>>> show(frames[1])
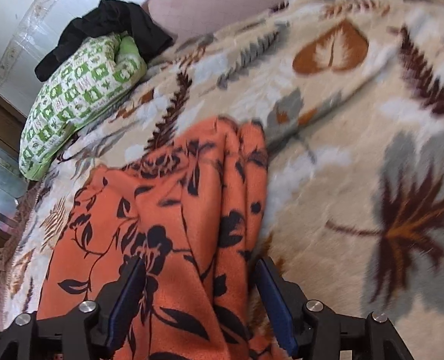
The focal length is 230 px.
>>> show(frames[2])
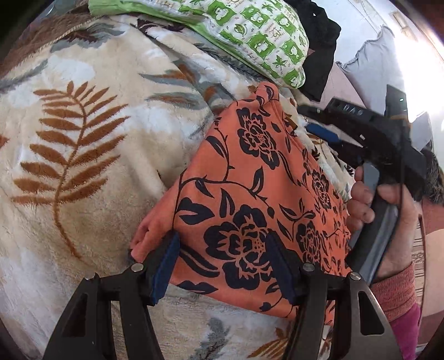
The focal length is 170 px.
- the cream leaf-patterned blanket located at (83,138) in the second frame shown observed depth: 10.5 cm.
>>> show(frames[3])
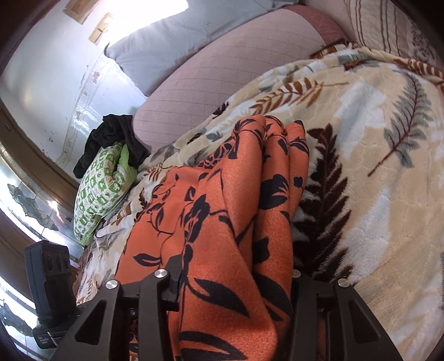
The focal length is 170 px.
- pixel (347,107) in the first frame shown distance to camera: 20.9 cm.
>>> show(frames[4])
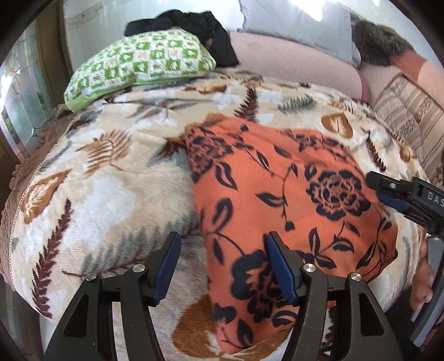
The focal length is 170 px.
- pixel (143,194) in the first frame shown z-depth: 17.4 cm.
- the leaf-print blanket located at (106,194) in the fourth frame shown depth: 19.0 cm.
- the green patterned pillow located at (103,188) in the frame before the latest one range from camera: 45.0 cm.
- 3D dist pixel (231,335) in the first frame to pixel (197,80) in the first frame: 38.5 cm.
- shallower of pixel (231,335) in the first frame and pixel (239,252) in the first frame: Pixel (231,335) in the first frame.
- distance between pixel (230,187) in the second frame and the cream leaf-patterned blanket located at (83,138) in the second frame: 13.8 cm.
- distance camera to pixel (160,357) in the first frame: 7.5 cm.
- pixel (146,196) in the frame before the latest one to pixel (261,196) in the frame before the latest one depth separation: 28.2 cm.
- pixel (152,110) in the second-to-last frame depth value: 43.7 cm.
